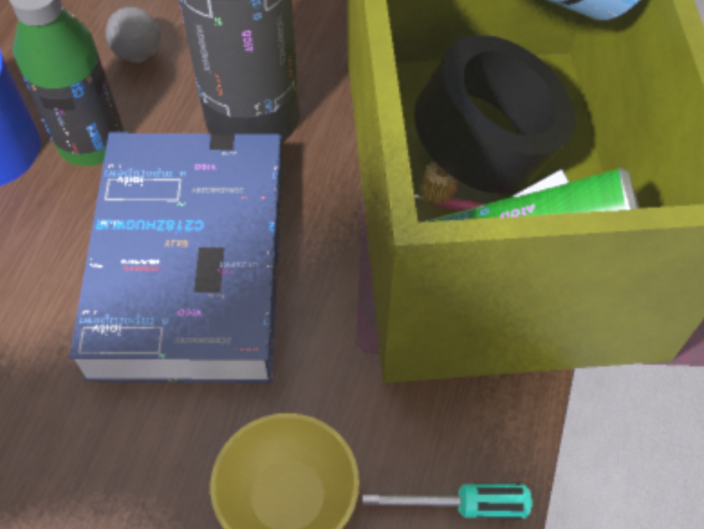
How much more remote from the camera is the gear at pixel column 437, row 185 than the bowl at pixel column 284, row 484 in millimeters? 88 millimetres
How much more remote from the camera is point column 596, row 383 than the screwdriver at pixel column 470, row 501 in millimeters? 910 millimetres
How much more remote from the camera is point column 349, row 208 than point column 284, row 434 in millimeters? 113 millimetres
Can you tell me which is farther away, point column 266, row 255 or point column 174, row 107? point column 174, row 107
Please tell me the depth of point column 253, row 129 as seen from the camera. I need it in millimeters. 669 millimetres
Work out how far point column 349, row 208 is from the gear at pixel column 437, row 185. I need it in millimeters. 72 millimetres
What is the depth value of point column 361, row 188 in millimeters? 674 millimetres
